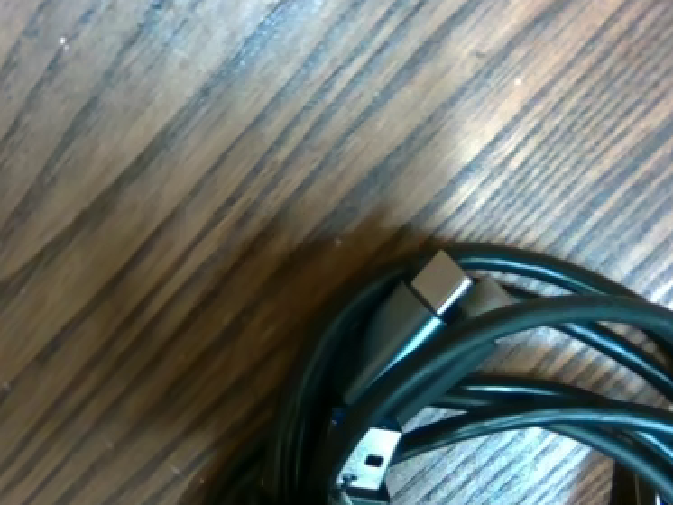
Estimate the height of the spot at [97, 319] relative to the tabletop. 0.0 centimetres
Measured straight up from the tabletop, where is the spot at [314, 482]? 2.1 centimetres
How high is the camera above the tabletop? 10.7 centimetres
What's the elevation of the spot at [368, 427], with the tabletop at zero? 1.8 centimetres
